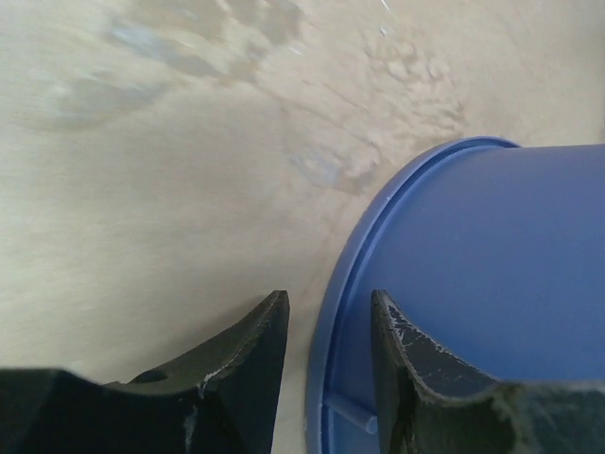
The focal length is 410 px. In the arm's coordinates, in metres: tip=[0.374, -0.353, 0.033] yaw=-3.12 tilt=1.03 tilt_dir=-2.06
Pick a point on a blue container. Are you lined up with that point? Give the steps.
Blue container: pixel (557, 255)
Going straight down, the gripper lands at: (303, 291)
Error right in the image ≈ 0.048 m
Error up in the image ≈ 0.016 m
Image right, in the arm's axes = (cos(yaw), sin(yaw)) = (cos(-3.12), sin(-3.12)) = (-1.000, -0.022)
Image up, in the arm's axes = (-sin(yaw), cos(yaw)) = (0.022, -1.000)
Move = error right * image right + error up * image up = 0.048 * (-1.000, -0.022) + 0.016 * (0.022, -1.000) = (-0.048, -0.017) m
Target = tip + move = (0.374, -0.353) + (-0.048, -0.017) = (0.326, -0.370) m
Distance to move = sqrt((-0.048)^2 + (-0.017)^2) = 0.051 m
Lined up (within 0.02 m)? 0.051 >= 0.02, so no
